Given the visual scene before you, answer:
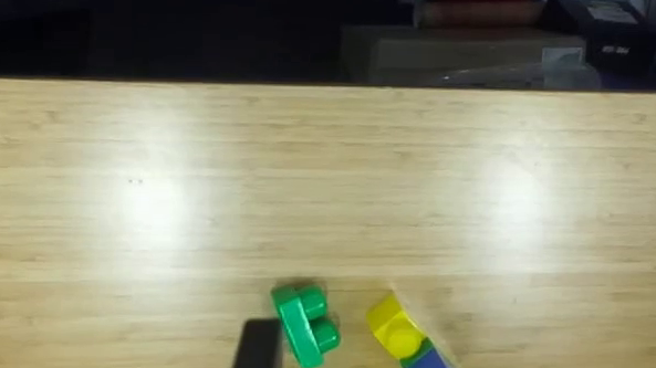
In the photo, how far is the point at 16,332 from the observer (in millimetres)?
636

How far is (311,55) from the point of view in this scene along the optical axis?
1.62 metres

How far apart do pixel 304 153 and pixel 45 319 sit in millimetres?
241

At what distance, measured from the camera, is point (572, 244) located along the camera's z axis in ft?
2.24

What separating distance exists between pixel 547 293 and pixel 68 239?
396 millimetres

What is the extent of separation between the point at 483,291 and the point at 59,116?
364 millimetres

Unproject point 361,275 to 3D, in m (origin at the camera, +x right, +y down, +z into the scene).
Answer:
(0.027, 0.076, 0.664)

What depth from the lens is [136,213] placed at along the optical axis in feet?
2.05

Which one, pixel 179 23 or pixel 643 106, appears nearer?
pixel 643 106

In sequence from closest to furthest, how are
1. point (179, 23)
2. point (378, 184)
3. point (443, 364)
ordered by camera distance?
point (443, 364), point (378, 184), point (179, 23)

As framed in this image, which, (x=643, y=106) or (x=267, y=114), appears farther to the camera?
(x=643, y=106)

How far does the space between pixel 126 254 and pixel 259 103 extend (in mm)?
156

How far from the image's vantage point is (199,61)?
5.214ft

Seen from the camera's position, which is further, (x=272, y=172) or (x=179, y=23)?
(x=179, y=23)

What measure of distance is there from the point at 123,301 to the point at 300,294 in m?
0.14

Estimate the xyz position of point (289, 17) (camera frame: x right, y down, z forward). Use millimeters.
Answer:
(-73, -318, 1597)

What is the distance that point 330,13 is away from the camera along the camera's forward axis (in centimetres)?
160.8

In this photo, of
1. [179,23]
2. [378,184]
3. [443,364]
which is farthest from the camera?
[179,23]

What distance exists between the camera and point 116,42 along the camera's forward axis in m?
1.55

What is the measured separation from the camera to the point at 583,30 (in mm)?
1417

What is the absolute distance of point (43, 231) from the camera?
2.024 ft

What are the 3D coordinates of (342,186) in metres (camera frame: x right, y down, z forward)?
(0.012, 0.002, 0.642)

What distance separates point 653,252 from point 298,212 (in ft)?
1.03
